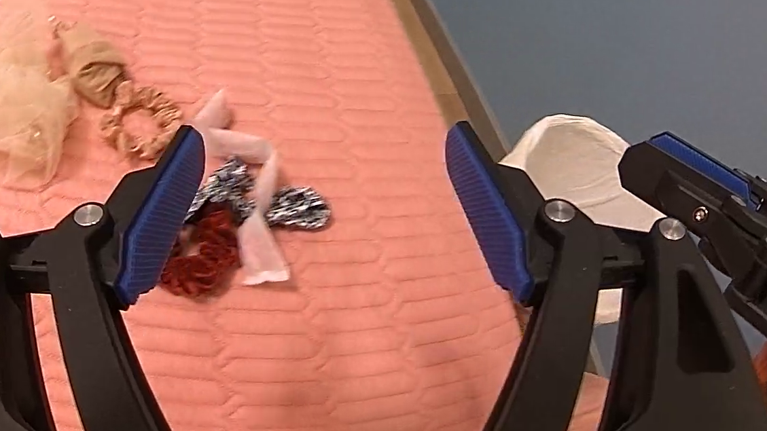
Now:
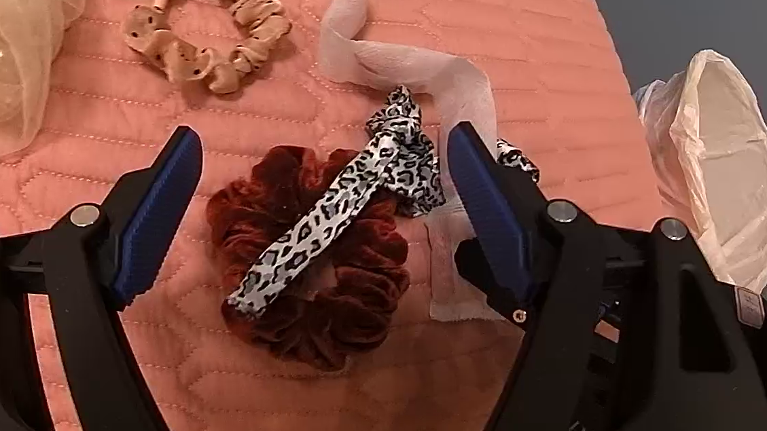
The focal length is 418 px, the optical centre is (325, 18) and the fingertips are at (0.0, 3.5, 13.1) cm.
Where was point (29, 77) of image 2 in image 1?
[52, 147]
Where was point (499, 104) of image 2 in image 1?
[312, 167]
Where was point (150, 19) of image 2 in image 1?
[112, 121]
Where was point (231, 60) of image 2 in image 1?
[152, 142]
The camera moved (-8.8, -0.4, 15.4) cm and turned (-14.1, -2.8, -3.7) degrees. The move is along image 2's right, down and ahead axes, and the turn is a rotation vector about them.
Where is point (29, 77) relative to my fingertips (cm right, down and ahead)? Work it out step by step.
Match in image 1: (52, 147)
Lens distortion: too large to triangulate
Depth by eye ≈ 12.2 cm
Right of the camera ≈ -10.7 cm
Down from the camera ≈ 2.1 cm
From the fingertips = (right, down, depth) - fingertips = (-10.7, 2.1, 12.2) - (0.0, 3.5, 13.1) = (-10.7, -1.4, -0.9) cm
Would closing now pinch that exact spot? no
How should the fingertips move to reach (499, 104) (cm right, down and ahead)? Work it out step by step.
Match in image 1: (312, 167)
Lens distortion: too large to triangulate
Depth by eye ≈ 20.0 cm
Right of the camera ≈ 9.0 cm
Down from the camera ≈ 4.4 cm
From the fingertips = (right, down, depth) - fingertips = (9.0, 4.4, 20.0) - (0.0, 3.5, 13.1) = (9.0, 0.9, 6.9) cm
Would closing now pinch that exact spot? no
